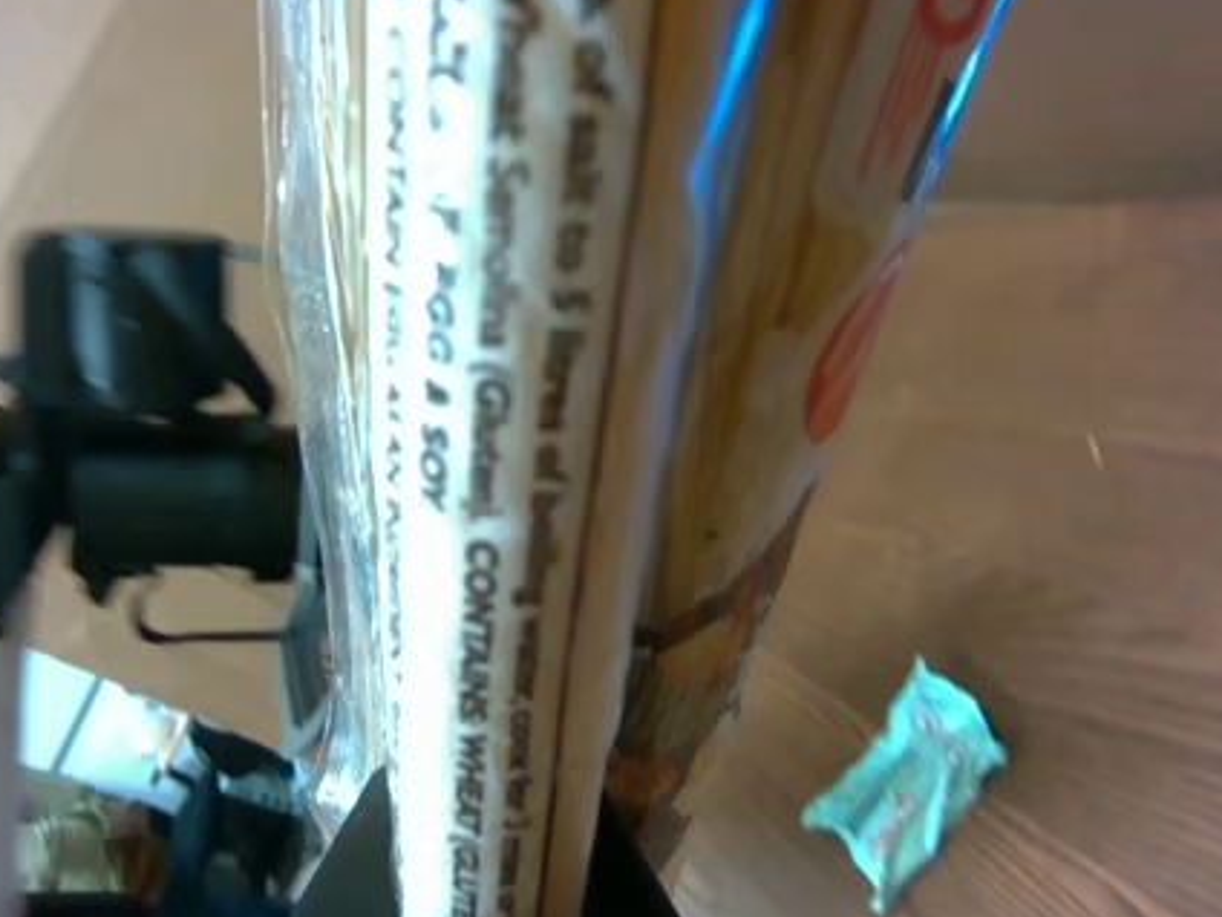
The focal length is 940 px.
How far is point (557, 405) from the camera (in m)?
0.052
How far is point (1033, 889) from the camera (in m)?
0.458
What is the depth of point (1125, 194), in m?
0.604
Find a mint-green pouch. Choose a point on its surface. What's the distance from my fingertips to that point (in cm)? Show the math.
Where the fingertips would meet: at (499, 820), depth ≈ 9.5 cm
Mint-green pouch: at (897, 800), depth ≈ 51.8 cm
Forward = object depth − fingertip depth = 51.8 − 9.5 = 42.3 cm
Right of the fingertips ≈ 22.1 cm
Down from the fingertips ≈ 14.5 cm
Straight-line distance = √(forward² + right² + down²) = √(42.3² + 22.1² + 14.5²) = 49.9 cm
